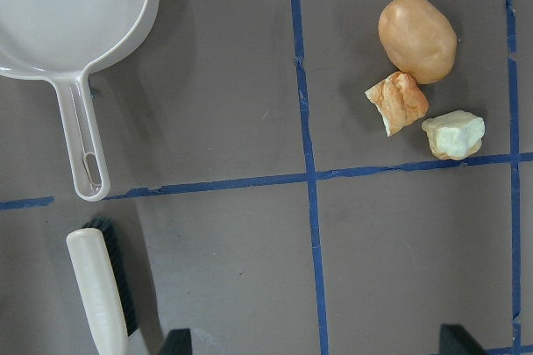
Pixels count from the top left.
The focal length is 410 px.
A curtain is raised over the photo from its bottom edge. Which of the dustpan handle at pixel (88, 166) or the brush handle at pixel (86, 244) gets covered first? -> the brush handle
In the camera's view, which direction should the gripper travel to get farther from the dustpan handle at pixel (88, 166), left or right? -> right
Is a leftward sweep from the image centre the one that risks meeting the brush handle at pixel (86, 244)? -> yes
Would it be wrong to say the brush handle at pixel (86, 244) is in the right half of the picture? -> yes
